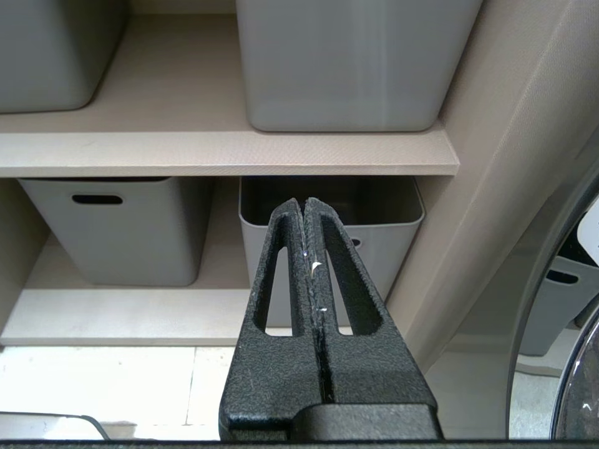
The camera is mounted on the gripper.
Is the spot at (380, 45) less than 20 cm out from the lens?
no
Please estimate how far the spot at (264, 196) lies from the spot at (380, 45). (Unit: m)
Roughly 0.403 m in a straight line.
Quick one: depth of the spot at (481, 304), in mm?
Around 431 mm.
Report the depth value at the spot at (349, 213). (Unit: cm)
Maybe 85.3 cm.
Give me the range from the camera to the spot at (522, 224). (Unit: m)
The camera is 0.428 m from the spot at (522, 224).
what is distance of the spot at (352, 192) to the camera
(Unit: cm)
The spot at (352, 192) sits about 85.3 cm away.
